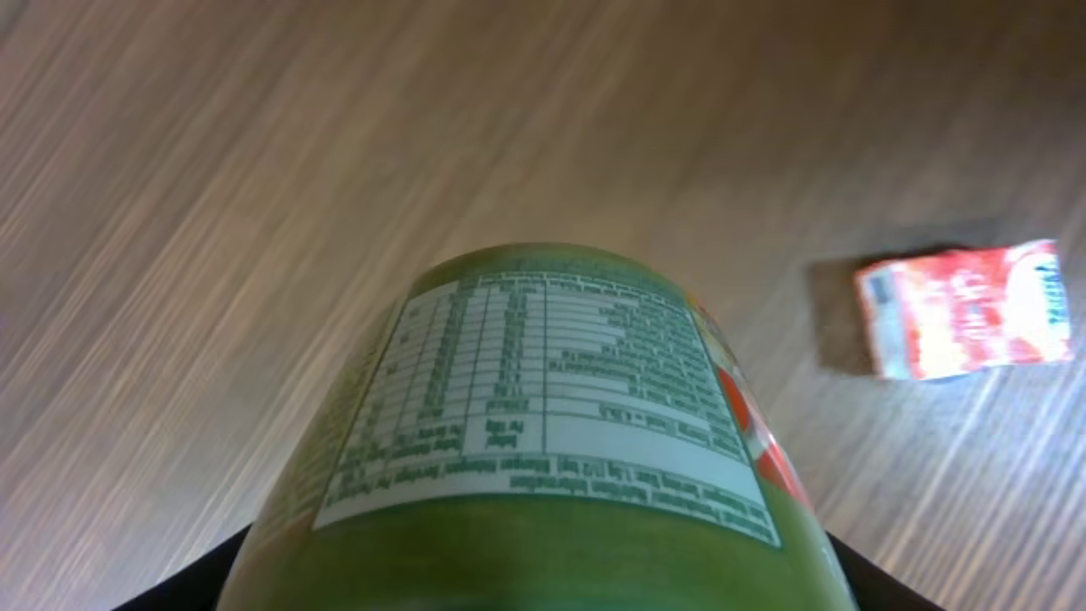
From this photo, how wide is the small red-and-white packet?
[A] 51mm
[B] 77mm
[A]
i need the depth for the small red-and-white packet
[A] 338mm
[B] 229mm
[C] 155mm
[D] 499mm
[B]
